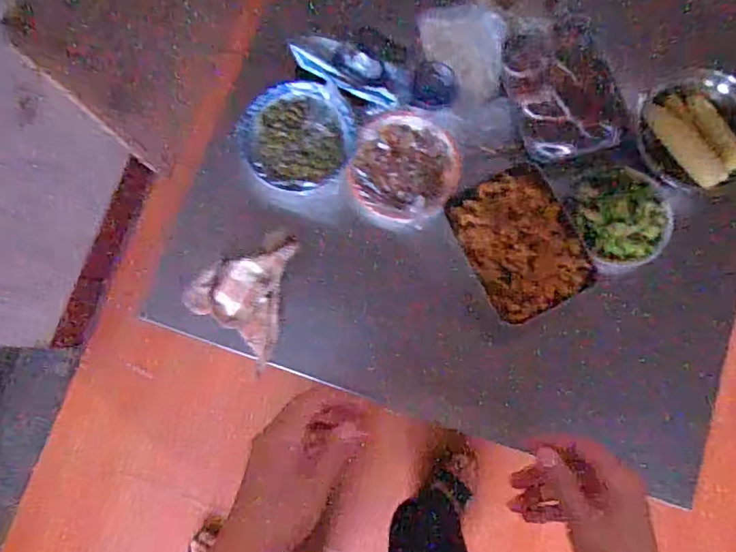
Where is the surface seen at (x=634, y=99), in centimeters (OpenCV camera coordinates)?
(47.2, -31.2, 96.4)

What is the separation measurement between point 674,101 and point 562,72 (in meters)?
0.197

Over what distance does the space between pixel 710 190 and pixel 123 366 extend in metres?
1.019

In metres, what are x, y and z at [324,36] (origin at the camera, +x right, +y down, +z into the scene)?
(-0.081, -0.443, 1.008)

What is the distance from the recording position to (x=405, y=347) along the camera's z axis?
3.152 ft

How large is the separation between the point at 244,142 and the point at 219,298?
0.897 feet

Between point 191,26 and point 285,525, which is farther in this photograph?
point 191,26

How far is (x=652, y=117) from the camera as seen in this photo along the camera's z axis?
37.72 inches

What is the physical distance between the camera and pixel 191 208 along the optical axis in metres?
0.915

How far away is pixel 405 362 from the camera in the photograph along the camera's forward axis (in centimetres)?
95.8

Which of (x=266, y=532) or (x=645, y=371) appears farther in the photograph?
(x=645, y=371)

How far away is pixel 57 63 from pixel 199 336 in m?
0.451

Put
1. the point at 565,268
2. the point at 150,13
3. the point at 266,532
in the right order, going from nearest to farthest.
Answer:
1. the point at 266,532
2. the point at 150,13
3. the point at 565,268

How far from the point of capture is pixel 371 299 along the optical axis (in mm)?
960

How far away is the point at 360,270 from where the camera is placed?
95.5 cm

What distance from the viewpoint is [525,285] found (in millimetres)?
938

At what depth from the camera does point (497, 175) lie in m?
0.981

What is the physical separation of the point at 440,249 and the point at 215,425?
0.494 m

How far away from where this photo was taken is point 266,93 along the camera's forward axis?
0.969 metres

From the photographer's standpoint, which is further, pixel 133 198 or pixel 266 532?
pixel 133 198

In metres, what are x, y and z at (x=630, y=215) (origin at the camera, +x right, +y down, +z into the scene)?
(0.450, -0.104, 0.936)

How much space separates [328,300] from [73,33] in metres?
0.546

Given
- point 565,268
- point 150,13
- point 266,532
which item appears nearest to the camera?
point 266,532
